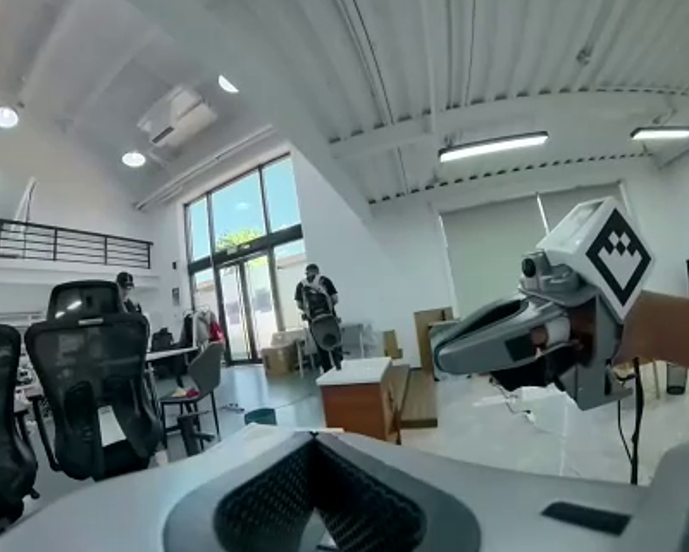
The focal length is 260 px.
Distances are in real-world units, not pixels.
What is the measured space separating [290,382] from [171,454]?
6.923 ft

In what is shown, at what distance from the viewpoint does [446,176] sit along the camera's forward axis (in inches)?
152.11

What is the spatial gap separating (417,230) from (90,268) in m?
6.63

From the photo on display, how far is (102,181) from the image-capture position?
445.4 centimetres

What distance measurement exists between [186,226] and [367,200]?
468.2cm

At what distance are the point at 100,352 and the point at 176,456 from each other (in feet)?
4.18

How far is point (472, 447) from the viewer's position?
163.7cm

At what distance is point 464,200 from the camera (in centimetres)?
404.7

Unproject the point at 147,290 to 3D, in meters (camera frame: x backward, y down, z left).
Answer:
(-5.579, 0.284, 5.024)

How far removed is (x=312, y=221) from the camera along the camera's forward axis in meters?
4.65

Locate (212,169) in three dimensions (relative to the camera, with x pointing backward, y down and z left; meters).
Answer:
(-5.405, -2.513, 2.981)

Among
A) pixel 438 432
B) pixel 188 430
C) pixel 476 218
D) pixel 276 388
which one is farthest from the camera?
pixel 476 218

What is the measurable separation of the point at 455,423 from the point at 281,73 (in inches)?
124.58

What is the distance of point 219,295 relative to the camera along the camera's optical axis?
547.9 cm

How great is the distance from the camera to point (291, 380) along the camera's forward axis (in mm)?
3539

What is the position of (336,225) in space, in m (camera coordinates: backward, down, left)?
(-4.533, -0.893, 0.131)

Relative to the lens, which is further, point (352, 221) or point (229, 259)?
point (229, 259)

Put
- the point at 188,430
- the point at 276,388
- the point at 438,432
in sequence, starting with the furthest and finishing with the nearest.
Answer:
the point at 276,388, the point at 438,432, the point at 188,430

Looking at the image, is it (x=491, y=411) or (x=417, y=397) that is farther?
(x=417, y=397)

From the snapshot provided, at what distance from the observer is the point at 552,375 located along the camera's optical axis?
19.2 centimetres

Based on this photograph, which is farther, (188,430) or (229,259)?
(229,259)

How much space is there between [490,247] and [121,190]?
8.01 metres

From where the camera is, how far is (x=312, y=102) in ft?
6.47
